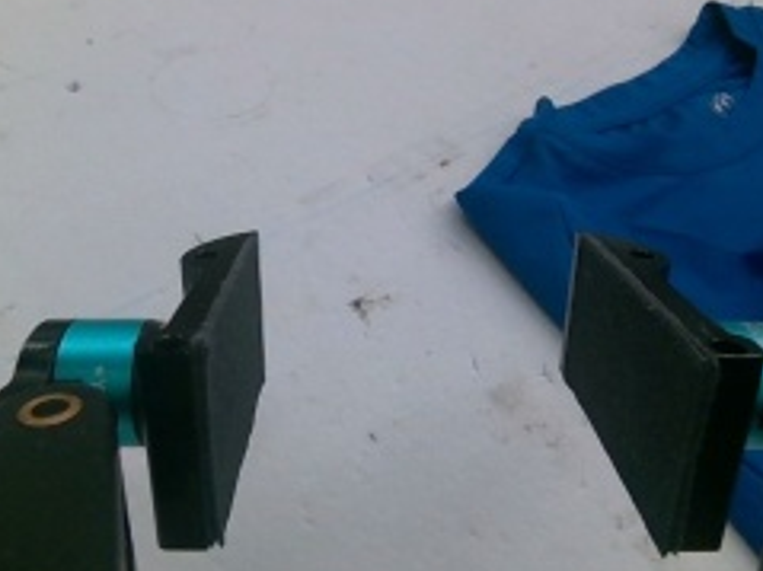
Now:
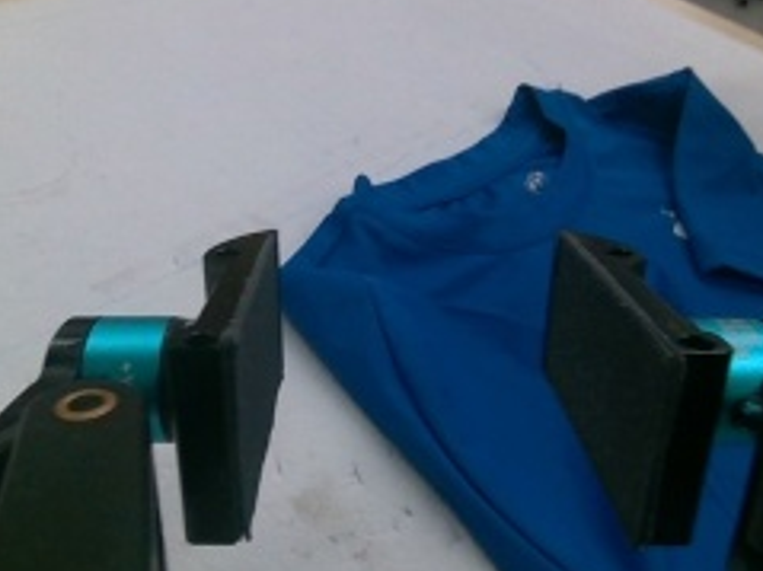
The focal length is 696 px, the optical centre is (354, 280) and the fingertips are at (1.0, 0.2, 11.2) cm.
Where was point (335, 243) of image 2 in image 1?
[519, 162]
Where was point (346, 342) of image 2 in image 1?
[536, 254]
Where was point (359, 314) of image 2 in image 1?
[547, 228]
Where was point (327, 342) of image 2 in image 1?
[517, 254]
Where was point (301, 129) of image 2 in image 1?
[480, 53]
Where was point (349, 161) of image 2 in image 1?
[529, 84]
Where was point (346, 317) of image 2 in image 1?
[535, 231]
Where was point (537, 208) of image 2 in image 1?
[724, 131]
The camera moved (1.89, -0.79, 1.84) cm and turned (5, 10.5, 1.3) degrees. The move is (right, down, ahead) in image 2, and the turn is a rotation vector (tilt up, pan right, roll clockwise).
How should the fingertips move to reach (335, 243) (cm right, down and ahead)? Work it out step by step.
Match in image 1: (519, 162)
Lens distortion: small
With the camera's turn undone = (519, 162) rotated by (-5, -10.5, -1.3) degrees = (385, 224)
Disparity in x = 385 - 335 = 50 px
Pixels from centre = 385 - 354 = 31 px
Depth = (focal length × move right - pixels from centre × move ahead) / disparity = (696 × 1.89 - 31 × 1.84) / 50 = (1315.44 - 57.04) / 50 = 1258.4 / 50 = 25.2 cm
Right of the camera = (x - centre x) × depth / focal length = (335 - 354) × 25.2 / 696 = -0.7 cm
Down from the camera = (y - centre y) × depth / focal length = (243 - 280) × 25.2 / 696 = -1.3 cm
Offset = (right, down, depth) - fingertips = (-0.7, -1.3, 25.2) - (1.0, 0.2, 11.2) = (-1.7, -1.5, 14.0) cm
Would closing now pinch that exact spot? no
